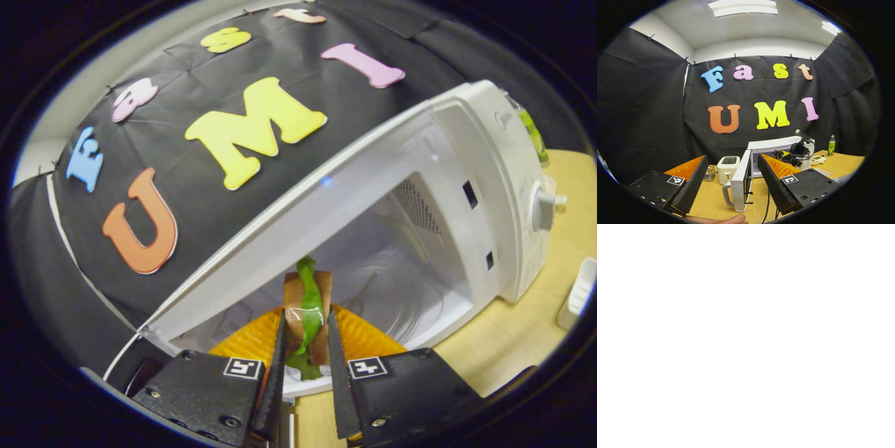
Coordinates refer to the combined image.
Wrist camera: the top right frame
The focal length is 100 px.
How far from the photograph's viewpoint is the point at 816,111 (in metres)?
0.880

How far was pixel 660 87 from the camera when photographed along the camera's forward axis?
0.578 meters

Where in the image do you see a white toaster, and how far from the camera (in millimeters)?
(728, 164), 416 millimeters

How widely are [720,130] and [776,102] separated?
1.987ft

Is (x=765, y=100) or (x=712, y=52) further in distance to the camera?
(x=712, y=52)

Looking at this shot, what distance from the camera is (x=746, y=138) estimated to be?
33.23 inches

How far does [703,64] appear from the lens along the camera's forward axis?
1007 millimetres

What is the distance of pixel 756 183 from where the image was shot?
0.396m

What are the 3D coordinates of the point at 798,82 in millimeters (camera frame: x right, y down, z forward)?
(600, -368, 960)

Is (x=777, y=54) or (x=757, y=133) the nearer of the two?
(x=757, y=133)

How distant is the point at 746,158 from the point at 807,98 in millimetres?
955

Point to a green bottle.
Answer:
(831, 145)

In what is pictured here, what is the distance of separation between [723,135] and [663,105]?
23.62 inches

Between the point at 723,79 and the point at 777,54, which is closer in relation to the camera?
the point at 723,79

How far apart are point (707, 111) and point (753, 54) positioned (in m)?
0.992

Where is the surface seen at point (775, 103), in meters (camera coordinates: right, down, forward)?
(0.291, -0.087, 0.936)

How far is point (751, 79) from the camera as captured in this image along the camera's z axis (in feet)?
3.265

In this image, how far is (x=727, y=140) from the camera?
0.827 meters

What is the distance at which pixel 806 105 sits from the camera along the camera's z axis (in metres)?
0.899
